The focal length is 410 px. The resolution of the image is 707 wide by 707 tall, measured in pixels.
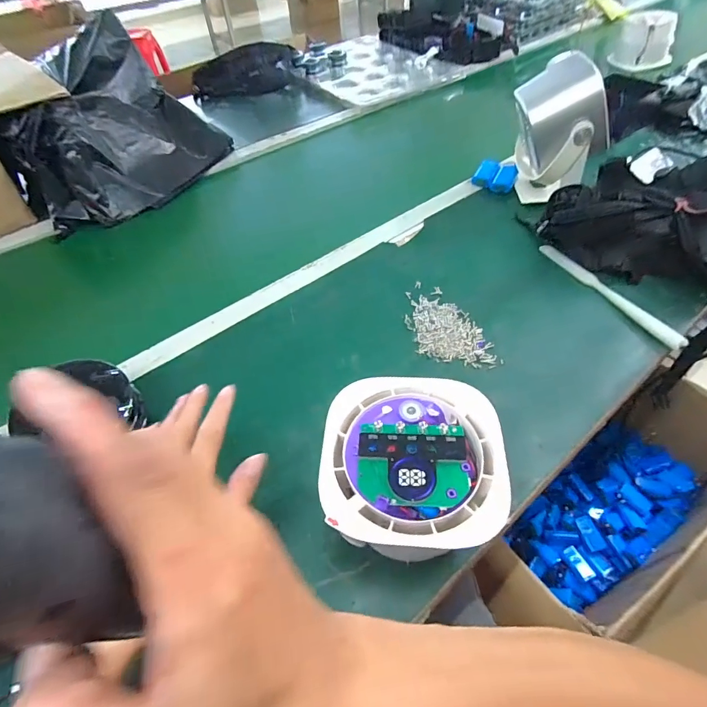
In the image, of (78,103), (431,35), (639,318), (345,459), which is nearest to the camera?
(345,459)

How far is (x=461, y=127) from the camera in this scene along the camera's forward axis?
1.20 m

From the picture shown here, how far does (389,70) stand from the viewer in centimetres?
114.8

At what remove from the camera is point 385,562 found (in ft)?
1.20

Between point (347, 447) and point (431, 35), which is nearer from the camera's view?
point (347, 447)

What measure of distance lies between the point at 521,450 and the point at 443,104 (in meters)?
1.07

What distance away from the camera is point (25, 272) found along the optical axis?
28.80 inches

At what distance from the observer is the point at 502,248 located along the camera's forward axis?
0.65m

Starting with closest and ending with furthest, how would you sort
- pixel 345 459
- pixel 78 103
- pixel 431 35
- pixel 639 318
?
pixel 345 459 → pixel 639 318 → pixel 78 103 → pixel 431 35

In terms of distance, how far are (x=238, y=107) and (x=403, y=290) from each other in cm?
95.1

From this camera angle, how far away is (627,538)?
33.37 inches

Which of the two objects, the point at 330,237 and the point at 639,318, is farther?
the point at 330,237

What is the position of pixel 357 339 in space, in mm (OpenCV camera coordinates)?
(5, -18, 529)

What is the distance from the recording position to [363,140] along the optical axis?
47.02 inches

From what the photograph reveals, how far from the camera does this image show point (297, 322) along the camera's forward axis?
549 millimetres

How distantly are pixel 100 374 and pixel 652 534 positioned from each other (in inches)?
39.98

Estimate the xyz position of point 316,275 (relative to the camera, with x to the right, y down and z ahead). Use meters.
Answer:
(-0.055, -0.114, 0.610)

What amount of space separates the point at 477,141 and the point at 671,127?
492mm

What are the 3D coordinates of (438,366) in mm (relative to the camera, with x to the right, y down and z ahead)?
(102, 15, 497)

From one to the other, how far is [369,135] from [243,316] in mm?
868

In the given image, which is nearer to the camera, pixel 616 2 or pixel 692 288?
pixel 692 288

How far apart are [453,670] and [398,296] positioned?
458 millimetres

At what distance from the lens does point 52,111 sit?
672 millimetres
